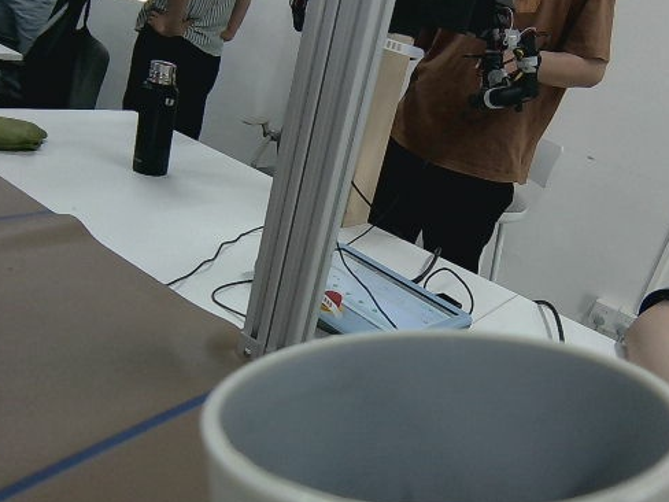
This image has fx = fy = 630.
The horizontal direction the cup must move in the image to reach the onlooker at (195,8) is left.
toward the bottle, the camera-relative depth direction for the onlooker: closer
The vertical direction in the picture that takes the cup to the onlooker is up.
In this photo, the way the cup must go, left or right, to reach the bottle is left.
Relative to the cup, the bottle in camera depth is farther.
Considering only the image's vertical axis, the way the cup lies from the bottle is down.
